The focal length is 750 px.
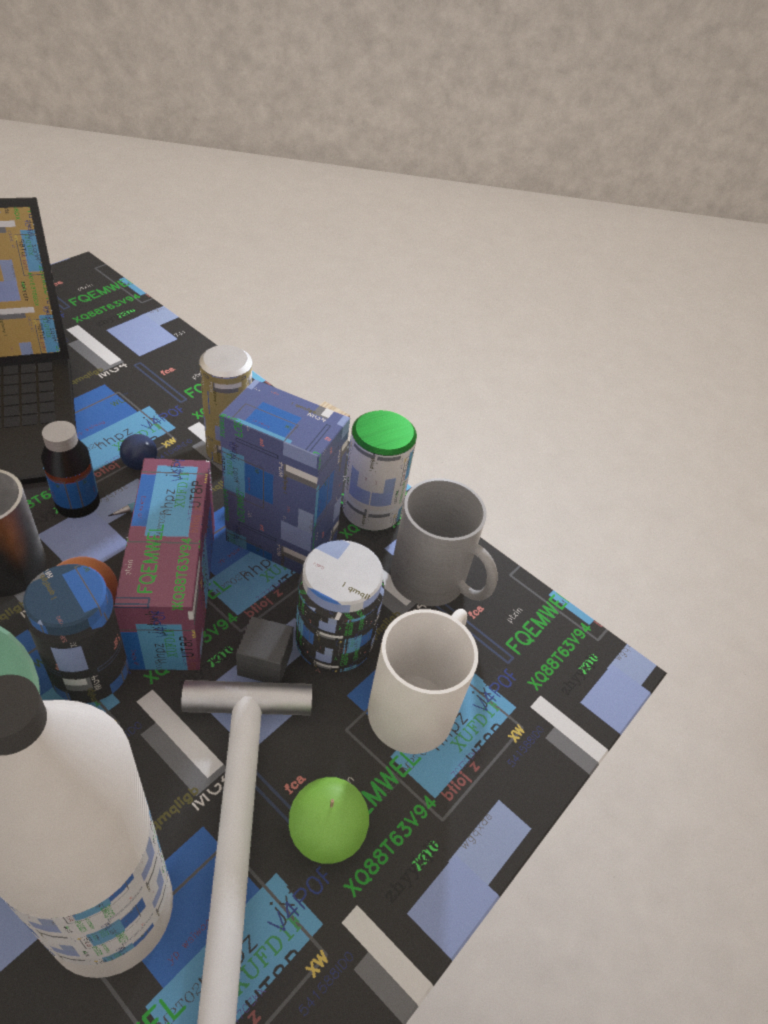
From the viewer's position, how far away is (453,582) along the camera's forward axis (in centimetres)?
74.1

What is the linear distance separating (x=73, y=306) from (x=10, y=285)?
6.07 inches

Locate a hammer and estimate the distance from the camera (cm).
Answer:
[235, 825], 57.3 cm

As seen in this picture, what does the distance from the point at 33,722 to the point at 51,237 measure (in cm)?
254.4

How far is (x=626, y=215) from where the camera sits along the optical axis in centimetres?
308.9

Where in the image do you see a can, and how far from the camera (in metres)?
(378, 469), 0.746 metres

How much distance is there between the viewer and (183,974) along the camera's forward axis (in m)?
0.53

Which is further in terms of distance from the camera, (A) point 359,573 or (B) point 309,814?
(A) point 359,573

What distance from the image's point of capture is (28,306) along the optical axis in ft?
2.92

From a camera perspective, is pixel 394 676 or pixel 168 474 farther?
pixel 168 474

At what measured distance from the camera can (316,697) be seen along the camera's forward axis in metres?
0.68

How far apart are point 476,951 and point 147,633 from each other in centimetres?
91.1

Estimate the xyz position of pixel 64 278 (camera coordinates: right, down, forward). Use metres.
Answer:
(-0.453, -0.331, 1.066)

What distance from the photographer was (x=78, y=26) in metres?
2.74

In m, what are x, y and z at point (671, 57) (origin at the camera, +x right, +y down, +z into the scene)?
(1.050, -1.660, 2.748)

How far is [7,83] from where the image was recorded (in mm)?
2894

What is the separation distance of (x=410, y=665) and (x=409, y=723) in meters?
0.08

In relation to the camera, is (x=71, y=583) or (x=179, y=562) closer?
(x=71, y=583)

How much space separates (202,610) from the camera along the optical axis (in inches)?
27.30
